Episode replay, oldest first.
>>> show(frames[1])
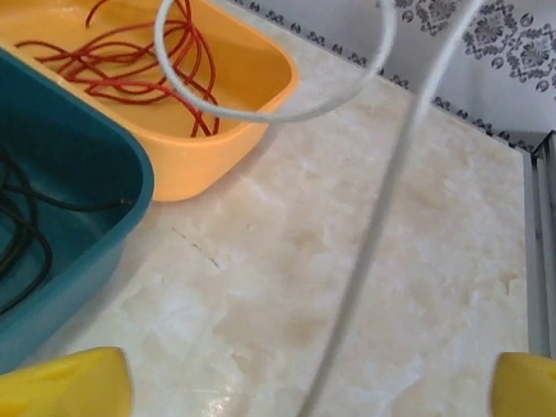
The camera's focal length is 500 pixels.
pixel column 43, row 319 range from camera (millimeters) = 205
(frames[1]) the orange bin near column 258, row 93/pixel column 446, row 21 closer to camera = orange bin near column 258, row 93
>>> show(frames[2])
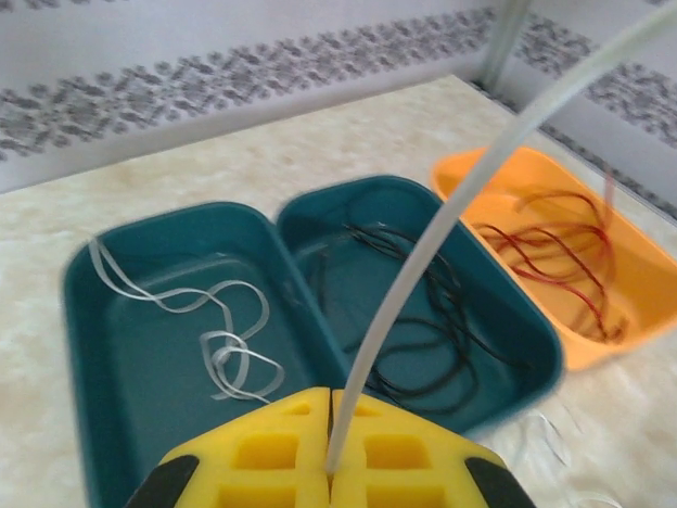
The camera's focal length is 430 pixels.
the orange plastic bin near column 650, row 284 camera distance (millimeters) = 406
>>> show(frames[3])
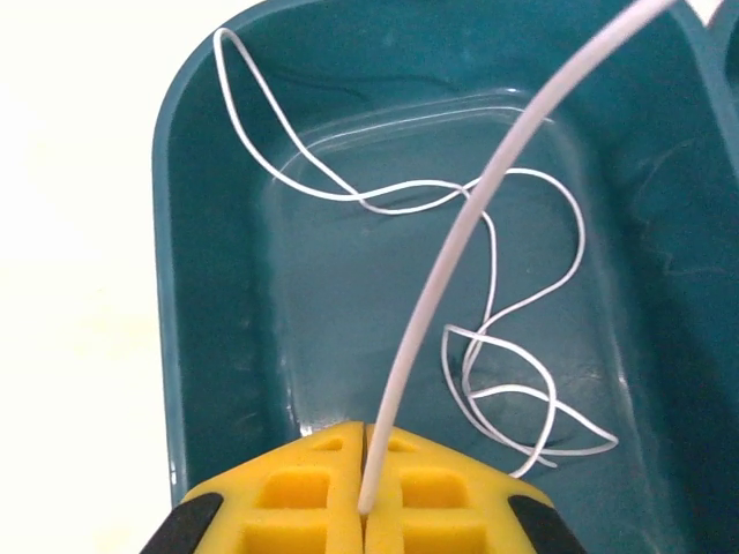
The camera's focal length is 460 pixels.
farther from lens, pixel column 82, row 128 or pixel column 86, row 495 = pixel column 82, row 128
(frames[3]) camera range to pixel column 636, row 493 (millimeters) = 163
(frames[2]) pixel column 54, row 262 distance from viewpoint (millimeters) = 390
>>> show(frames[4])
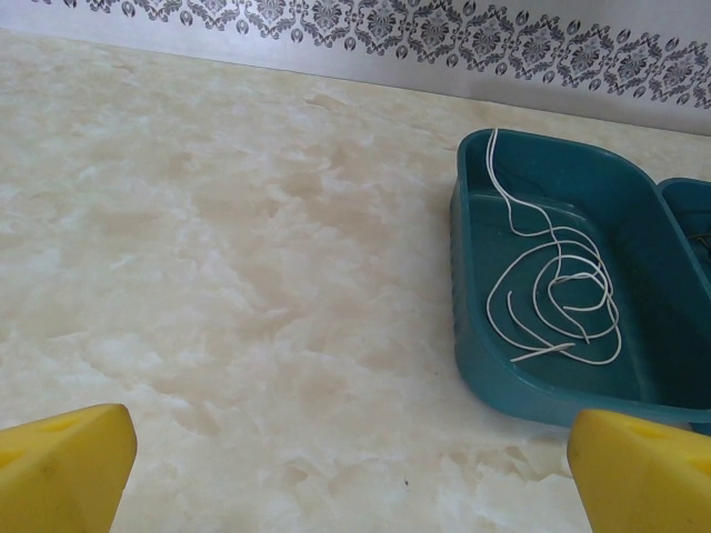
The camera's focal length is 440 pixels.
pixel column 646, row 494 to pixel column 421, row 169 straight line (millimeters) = 386
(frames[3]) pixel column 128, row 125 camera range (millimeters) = 215
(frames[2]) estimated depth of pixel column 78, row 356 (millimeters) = 272
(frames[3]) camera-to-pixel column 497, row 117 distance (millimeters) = 190
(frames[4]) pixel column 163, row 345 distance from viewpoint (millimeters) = 275
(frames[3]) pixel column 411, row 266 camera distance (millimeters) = 187
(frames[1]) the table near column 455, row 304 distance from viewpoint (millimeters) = 345
